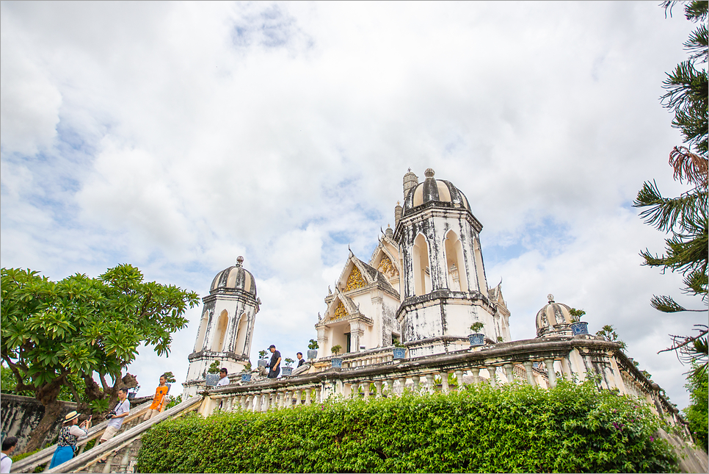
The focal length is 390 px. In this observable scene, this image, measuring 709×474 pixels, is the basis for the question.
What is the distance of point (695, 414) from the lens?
1752cm

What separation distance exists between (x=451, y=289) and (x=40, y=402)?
42.0ft

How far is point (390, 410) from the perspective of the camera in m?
5.48

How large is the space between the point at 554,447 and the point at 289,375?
7893 mm

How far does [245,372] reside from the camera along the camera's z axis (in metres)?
12.2

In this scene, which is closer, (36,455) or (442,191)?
(36,455)

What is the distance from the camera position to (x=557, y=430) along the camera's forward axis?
4.32m

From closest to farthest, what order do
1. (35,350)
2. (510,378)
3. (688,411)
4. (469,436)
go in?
(469,436)
(510,378)
(35,350)
(688,411)

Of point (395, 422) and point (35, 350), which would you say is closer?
point (395, 422)

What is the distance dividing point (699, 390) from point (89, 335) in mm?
24643

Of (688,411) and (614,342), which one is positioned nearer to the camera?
(614,342)

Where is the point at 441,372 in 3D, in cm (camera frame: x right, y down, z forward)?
(144, 223, 642)

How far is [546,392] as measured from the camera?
4.63 meters

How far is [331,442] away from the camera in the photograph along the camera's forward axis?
5820 mm

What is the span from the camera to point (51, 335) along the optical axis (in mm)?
9781

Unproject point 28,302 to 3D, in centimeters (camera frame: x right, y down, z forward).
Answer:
(-836, 167, 996)

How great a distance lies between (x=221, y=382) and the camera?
1250cm

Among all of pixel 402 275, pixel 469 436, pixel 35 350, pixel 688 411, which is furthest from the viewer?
pixel 688 411

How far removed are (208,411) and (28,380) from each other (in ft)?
15.6

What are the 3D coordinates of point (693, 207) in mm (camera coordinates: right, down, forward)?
(5032, -435, 5762)

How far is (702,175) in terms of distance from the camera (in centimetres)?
607

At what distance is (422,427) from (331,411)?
5.15 ft

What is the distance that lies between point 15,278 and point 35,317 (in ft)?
5.59
